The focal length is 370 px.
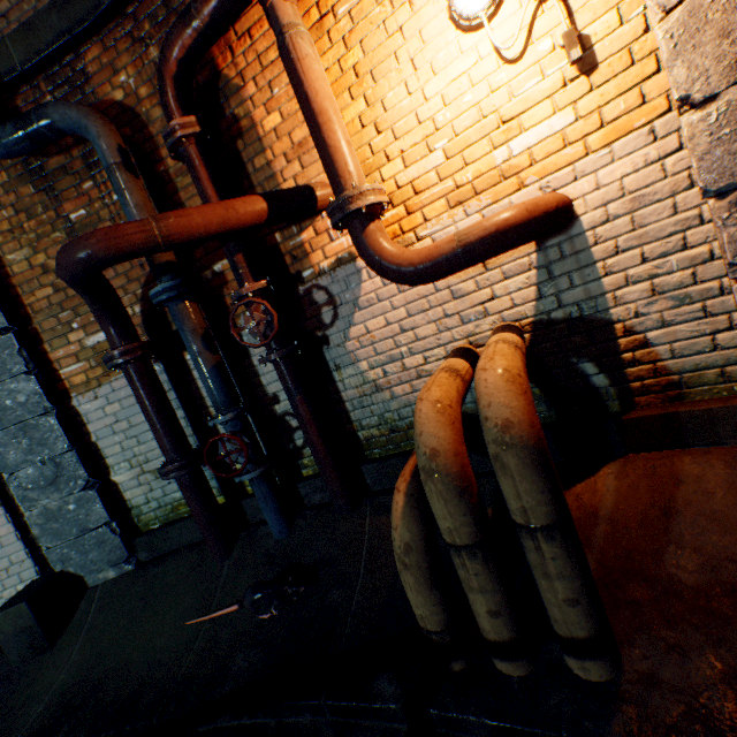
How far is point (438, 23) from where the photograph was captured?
6.94 feet

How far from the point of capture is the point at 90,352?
11.1ft

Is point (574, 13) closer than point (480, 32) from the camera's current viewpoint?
Yes

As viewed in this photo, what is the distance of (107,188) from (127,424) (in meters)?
2.09

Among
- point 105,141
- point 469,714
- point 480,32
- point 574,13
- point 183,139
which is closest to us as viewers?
point 469,714

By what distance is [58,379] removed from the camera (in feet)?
11.2

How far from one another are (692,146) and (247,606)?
3545 mm

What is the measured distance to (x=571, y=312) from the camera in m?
2.22

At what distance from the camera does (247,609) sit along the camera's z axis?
2678 mm

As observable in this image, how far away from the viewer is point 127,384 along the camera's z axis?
341 cm

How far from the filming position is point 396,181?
247 centimetres

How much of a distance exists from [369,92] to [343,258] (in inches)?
41.4

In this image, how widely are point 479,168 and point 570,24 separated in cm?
72

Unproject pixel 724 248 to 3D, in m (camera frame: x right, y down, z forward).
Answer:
(1.59, -0.54, 1.65)

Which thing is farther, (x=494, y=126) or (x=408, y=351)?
(x=408, y=351)

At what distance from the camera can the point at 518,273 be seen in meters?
2.30

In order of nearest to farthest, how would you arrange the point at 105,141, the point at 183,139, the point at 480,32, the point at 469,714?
the point at 469,714, the point at 480,32, the point at 183,139, the point at 105,141

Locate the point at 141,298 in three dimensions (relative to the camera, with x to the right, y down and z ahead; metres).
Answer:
(-2.02, -0.62, 3.28)

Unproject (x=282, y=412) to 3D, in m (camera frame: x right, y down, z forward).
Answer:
(-0.76, 0.39, 3.25)

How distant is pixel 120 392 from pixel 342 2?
137 inches

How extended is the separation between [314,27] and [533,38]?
1410mm

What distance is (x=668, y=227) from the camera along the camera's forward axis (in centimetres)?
187

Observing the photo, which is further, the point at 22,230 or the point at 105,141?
the point at 22,230
